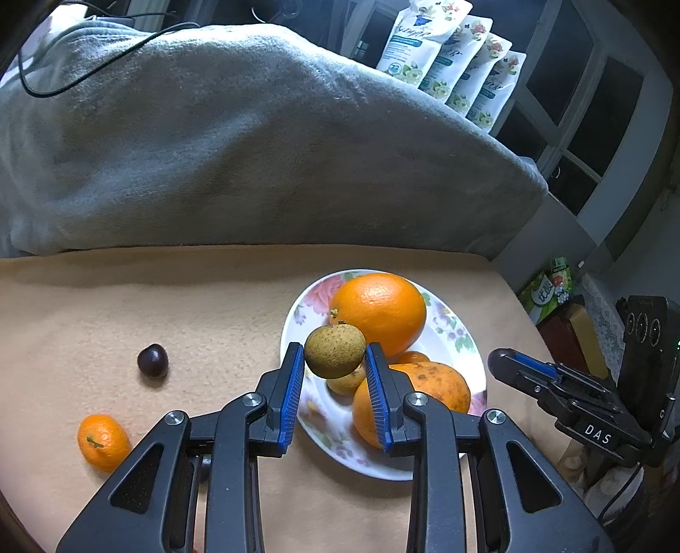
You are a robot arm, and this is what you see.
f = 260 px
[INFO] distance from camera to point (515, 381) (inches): 5.5
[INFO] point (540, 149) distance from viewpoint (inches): 47.1
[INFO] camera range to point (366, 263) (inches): 10.8
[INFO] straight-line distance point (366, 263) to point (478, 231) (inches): 7.8
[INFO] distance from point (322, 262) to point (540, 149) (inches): 75.9
